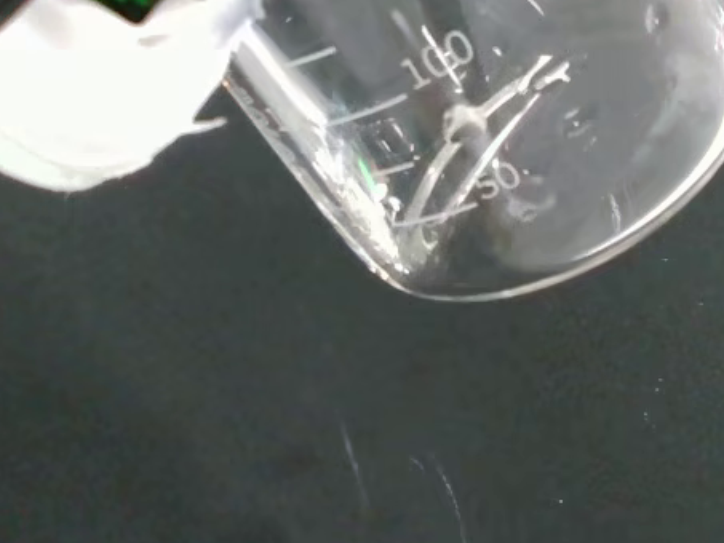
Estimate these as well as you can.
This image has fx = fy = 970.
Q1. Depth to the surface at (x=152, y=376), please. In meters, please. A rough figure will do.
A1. It's 0.24 meters away.

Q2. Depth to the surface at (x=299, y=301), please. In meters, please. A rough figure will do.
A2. It's 0.27 meters away.

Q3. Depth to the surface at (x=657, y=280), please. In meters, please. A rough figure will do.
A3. It's 0.36 meters away.

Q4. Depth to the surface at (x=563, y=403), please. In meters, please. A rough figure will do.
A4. It's 0.32 meters away.

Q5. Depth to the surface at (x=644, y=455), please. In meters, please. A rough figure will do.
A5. It's 0.34 meters away.

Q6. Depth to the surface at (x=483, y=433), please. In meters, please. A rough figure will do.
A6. It's 0.30 meters away.

